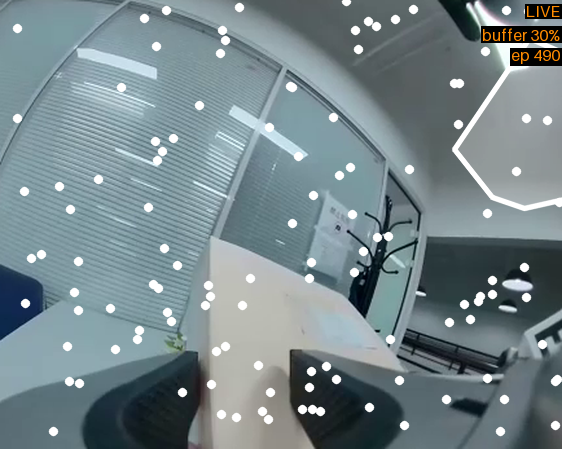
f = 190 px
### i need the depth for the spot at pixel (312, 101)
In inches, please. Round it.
48 inches.

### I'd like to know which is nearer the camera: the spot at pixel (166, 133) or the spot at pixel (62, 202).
The spot at pixel (62, 202).

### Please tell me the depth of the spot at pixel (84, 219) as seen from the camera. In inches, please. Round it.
21 inches.

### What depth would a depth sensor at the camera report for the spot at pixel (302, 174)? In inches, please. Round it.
44 inches.

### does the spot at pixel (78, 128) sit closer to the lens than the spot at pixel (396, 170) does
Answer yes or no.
Yes.

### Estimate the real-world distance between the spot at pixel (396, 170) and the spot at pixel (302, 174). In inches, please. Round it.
44 inches.

